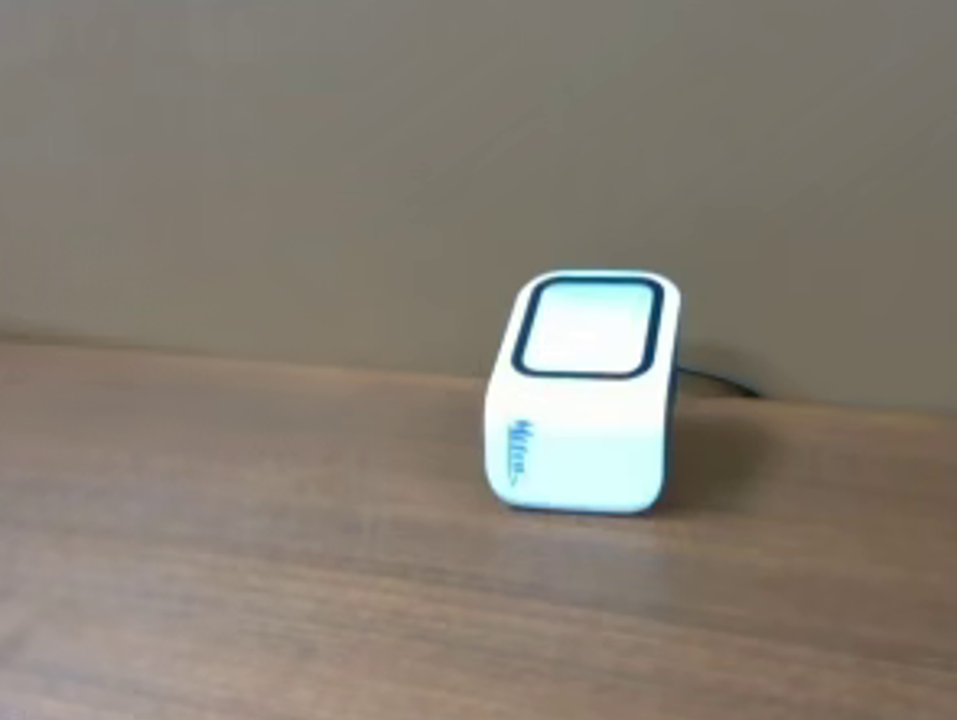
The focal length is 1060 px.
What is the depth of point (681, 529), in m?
0.506
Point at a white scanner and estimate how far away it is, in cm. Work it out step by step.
Position in the image: (584, 373)
Opposite edges: (491, 383), (672, 396)
Apparent size = √((672 - 491)² + (396 - 383)²) = 181 px
True size ≈ 9.0 cm
Depth = focal length × true size / apparent size = 1060 × 9.0 / 181 = 52.7 cm
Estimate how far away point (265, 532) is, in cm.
53.1
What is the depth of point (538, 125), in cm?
62.0
